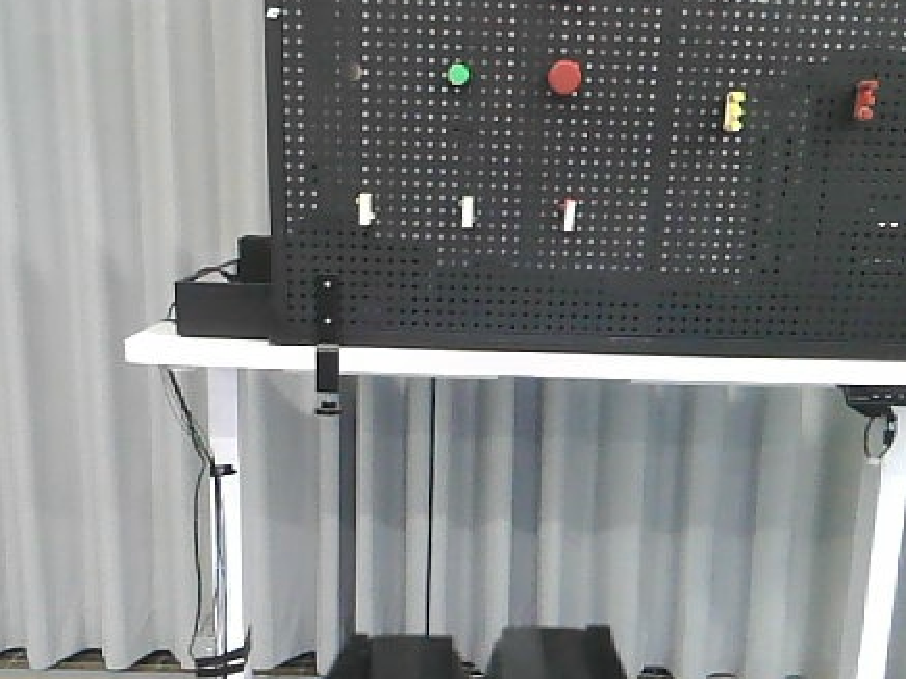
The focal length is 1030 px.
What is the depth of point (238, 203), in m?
2.003
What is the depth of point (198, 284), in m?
1.320
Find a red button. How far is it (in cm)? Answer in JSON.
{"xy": [565, 78], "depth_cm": 122.1}
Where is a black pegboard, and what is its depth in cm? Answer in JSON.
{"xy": [815, 234], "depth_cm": 129.6}
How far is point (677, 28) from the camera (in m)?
1.230
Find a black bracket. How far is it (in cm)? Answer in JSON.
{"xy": [328, 286], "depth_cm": 129.5}
